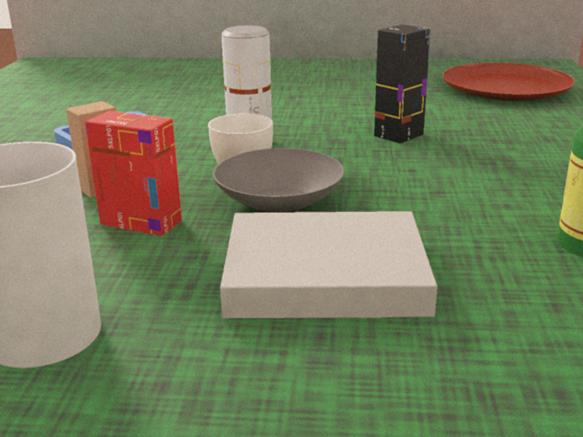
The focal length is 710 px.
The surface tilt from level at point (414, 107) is 90 degrees.
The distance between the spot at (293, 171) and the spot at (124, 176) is 181 millimeters.
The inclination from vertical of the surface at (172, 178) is 0 degrees.
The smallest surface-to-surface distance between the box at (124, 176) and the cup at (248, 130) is 110 millimeters.
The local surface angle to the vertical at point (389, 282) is 88 degrees.
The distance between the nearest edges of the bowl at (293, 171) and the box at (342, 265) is 18 millimeters.
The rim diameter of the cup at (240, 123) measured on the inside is 66 millimeters.
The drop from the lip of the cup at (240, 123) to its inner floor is 47 millimeters.
